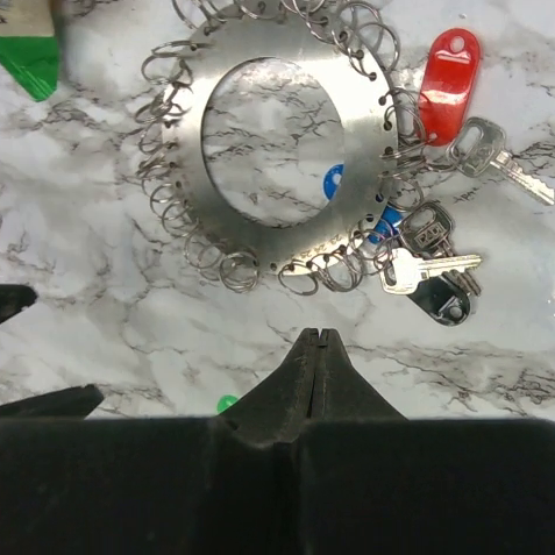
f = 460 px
Input: Let's figure out how wide the red key at pixel (456, 49) is. [inches] Reply in plain English.
Output: Width-wise, the red key at pixel (456, 49) comes in at 0.8 inches.
Input: What's the depth of the blue tag at pixel (386, 228) in this frame? [inches] Reply in plain English.
Output: Relative to the camera, the blue tag at pixel (386, 228) sits at a depth of 9.2 inches.
Input: I want to know how far the red key at pixel (456, 49) is from the camera. [inches] Reply in plain English.
Output: The distance from the camera to the red key at pixel (456, 49) is 7.7 inches.
Input: How far does the red key at pixel (456, 49) sit from the green packet at pixel (14, 26)? [inches] Reply in plain English.
Output: The actual distance between the green packet at pixel (14, 26) and the red key at pixel (456, 49) is close to 8.8 inches.
